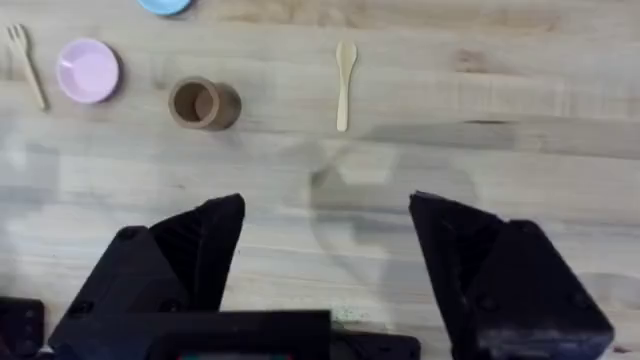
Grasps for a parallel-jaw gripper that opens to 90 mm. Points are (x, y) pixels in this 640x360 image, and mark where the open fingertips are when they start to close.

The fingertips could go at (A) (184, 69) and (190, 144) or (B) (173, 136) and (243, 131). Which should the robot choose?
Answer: A

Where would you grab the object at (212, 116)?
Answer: [[197, 139], [217, 74]]

